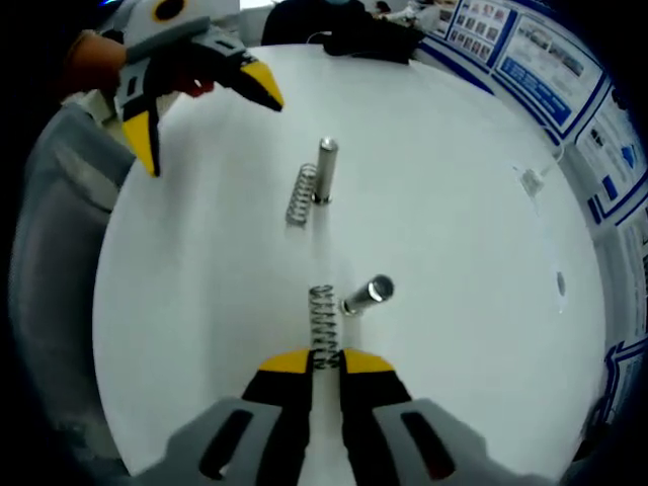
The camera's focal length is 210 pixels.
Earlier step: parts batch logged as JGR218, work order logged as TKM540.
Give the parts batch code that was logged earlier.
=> The parts batch was logged as JGR218.
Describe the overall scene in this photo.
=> A gripper with yellow-tipped jaws reaches over a white tabletop where coil springs and shiny metal pins are set out. Another similar gripper is at the upper left, held by a hand. Posters in blue and white are visible in the background on the right.
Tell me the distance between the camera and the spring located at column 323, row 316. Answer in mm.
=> approx. 133 millimeters
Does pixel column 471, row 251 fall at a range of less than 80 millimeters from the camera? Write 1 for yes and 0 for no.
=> 0
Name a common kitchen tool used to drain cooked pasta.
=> A colander
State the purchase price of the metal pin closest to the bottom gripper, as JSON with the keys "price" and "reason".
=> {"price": null, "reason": "The photo can't show what the pin cost."}
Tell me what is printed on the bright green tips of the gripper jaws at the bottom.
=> The tips are yellow, with no visible print.
